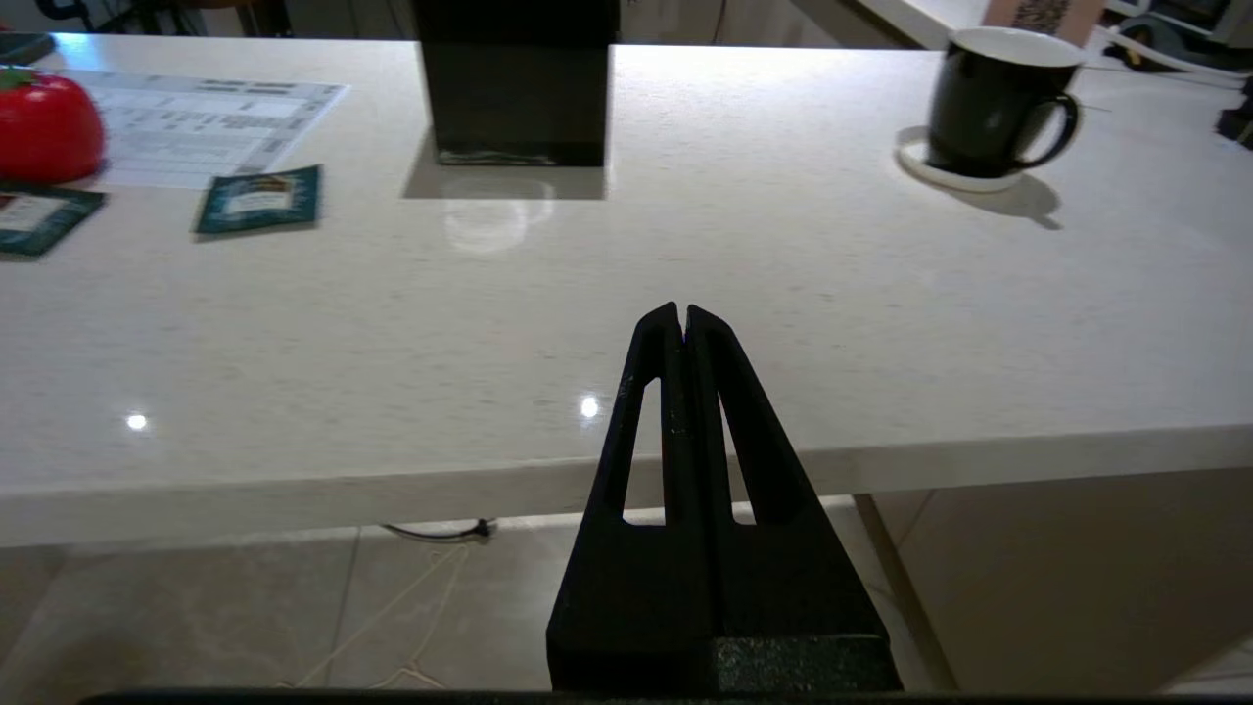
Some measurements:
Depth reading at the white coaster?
51.6 centimeters.
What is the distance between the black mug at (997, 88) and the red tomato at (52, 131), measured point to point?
63.5 centimeters.
